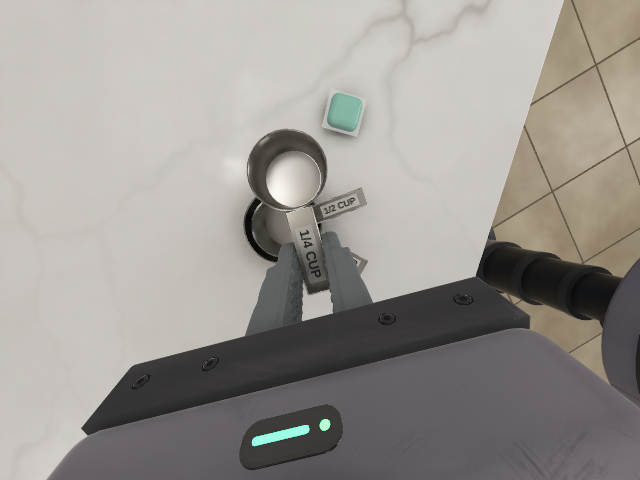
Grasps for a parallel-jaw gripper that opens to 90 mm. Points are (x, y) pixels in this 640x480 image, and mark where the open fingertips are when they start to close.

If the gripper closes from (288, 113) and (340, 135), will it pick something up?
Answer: No

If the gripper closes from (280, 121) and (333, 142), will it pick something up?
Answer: No

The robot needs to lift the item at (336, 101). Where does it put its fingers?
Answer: [[317, 105], [369, 125]]

